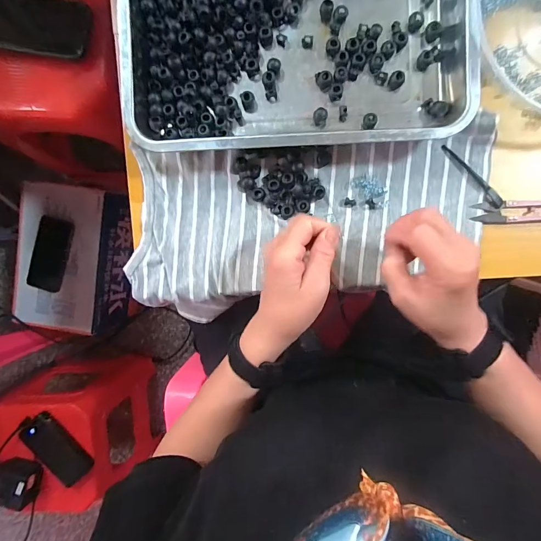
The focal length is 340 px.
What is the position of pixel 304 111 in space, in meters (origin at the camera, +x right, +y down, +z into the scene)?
(0.037, -0.173, 0.367)

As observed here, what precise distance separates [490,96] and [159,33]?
356 mm

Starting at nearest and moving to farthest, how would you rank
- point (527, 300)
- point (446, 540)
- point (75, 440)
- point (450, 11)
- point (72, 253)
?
point (446, 540)
point (450, 11)
point (75, 440)
point (72, 253)
point (527, 300)

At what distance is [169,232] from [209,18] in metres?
0.23

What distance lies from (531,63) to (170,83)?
377 millimetres

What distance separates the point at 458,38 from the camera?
33.8cm

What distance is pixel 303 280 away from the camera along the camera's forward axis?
0.994 ft

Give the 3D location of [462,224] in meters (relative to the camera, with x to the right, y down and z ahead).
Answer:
(0.209, -0.050, 0.367)

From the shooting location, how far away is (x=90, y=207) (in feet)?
2.49

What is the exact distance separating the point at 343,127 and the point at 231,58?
14.1cm

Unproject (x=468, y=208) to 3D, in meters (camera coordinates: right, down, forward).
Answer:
(0.214, -0.067, 0.365)

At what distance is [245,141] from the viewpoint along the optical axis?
13.28 inches

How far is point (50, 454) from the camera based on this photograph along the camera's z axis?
714 mm

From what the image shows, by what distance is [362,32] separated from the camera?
13.85 inches

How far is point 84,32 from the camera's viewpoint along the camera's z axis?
462mm

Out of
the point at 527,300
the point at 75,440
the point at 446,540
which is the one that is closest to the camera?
the point at 446,540

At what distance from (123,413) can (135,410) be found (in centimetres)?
3.5

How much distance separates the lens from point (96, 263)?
0.76 m

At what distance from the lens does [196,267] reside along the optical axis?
0.39m

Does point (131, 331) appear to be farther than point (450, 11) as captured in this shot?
Yes

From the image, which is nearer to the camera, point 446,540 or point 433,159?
point 446,540

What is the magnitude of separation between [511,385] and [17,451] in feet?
2.94

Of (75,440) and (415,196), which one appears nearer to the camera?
(415,196)
